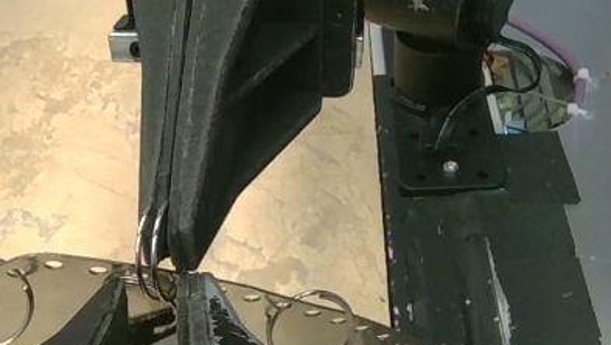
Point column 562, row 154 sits 0.490 m from the camera.
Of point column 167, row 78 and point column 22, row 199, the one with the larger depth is point column 22, row 199.
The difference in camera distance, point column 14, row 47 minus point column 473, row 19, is 0.211 m.
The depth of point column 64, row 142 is 0.546 m.
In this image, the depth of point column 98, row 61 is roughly 0.617 m.
